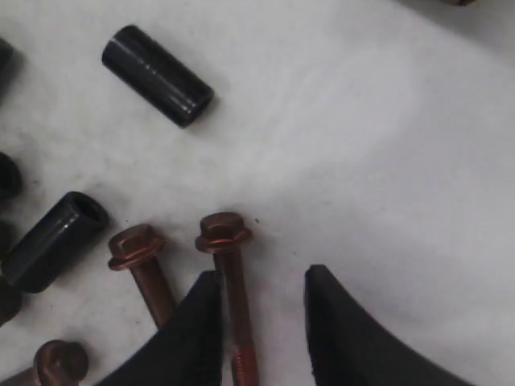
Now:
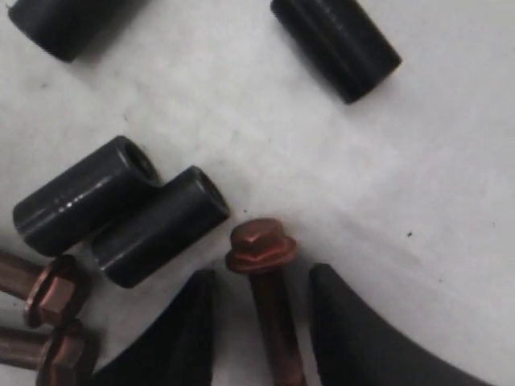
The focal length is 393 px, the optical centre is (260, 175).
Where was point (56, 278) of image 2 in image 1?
out of view
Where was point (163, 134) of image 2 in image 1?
[50, 170]
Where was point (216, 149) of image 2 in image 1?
[94, 176]
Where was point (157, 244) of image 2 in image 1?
[50, 257]
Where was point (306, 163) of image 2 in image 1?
[167, 176]
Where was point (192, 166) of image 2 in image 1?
[74, 193]
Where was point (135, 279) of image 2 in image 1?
[42, 287]
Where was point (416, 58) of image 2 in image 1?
[235, 81]
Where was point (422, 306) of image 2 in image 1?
[283, 276]
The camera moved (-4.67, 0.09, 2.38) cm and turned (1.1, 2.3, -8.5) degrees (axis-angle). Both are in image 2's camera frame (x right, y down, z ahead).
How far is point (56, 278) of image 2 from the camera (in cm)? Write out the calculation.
Same point in image 1: out of view, so can't triangulate
Depth: about 9.4 cm
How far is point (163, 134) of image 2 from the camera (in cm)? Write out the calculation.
Same point in image 1: (50, 170)
Lens distortion: small
Without the rotation = (50, 170) rotated by (-1.1, -2.3, 8.5) degrees = (32, 145)
Shift in x = 32 - 163 = -131 px
Pixels from centre = 32 - 260 = -228 px
Depth = (focal length * move right - pixels from centre * move ahead) / shift = (393 * (-4.67) - (-228) * 2.38) / (-131) = (-1835.31 - (-542.64)) / (-131) = -1292.67 / (-131) = 9.9 cm
